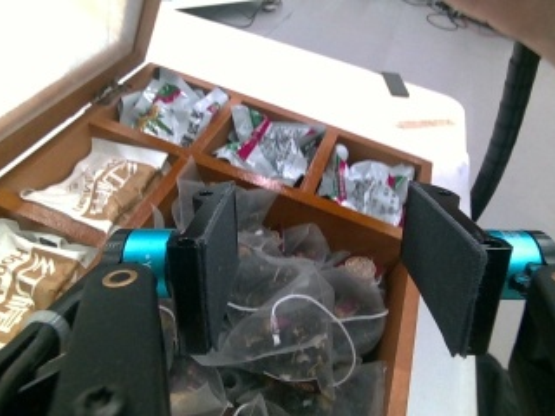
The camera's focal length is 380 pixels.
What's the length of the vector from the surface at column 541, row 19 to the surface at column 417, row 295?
about 155 mm
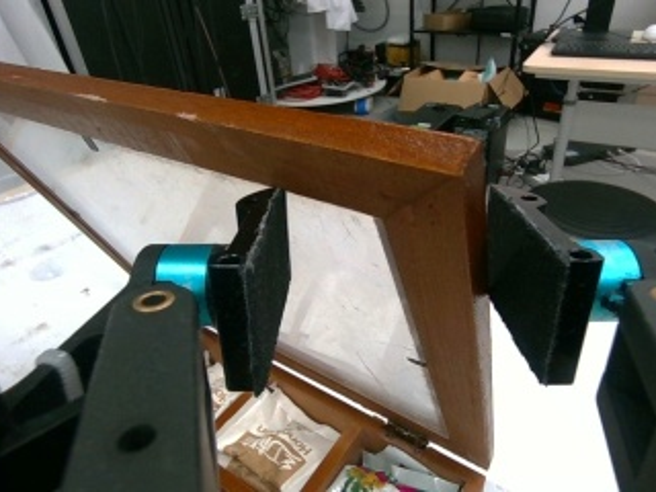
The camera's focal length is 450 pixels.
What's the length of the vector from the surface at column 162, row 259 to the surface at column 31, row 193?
about 418 mm
